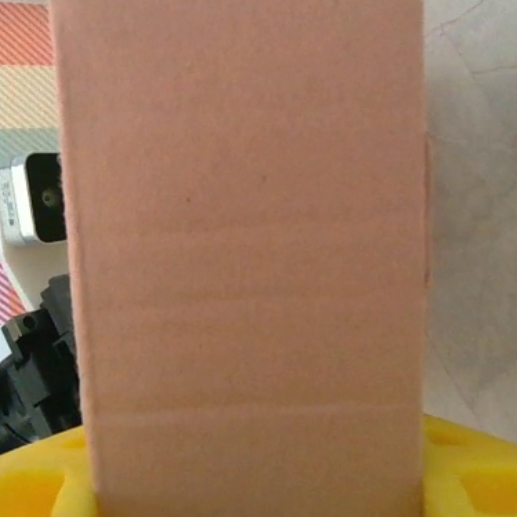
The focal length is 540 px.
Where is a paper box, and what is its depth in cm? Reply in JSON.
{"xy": [243, 133], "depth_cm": 6.1}
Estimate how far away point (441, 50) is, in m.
0.146
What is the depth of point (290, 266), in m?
0.063
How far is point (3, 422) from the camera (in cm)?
26.4
